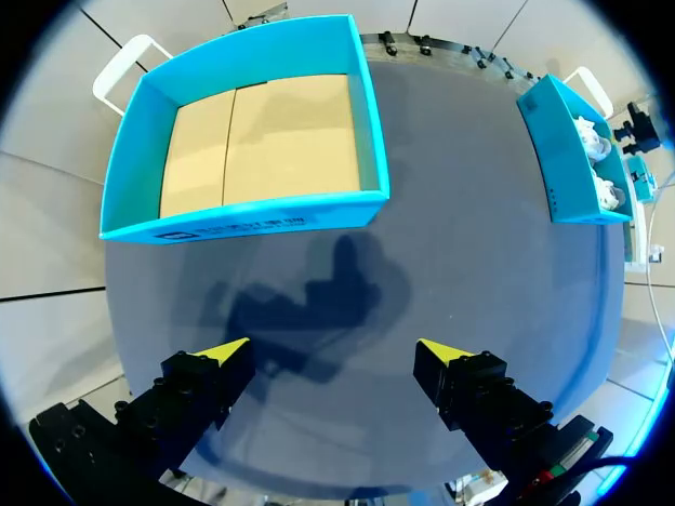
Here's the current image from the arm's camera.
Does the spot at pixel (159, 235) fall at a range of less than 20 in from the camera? yes
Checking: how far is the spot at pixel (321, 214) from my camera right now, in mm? 224
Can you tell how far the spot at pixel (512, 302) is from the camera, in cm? 32
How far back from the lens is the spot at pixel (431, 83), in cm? 33
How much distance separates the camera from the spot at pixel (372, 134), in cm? 18
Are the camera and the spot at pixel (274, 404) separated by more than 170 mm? yes
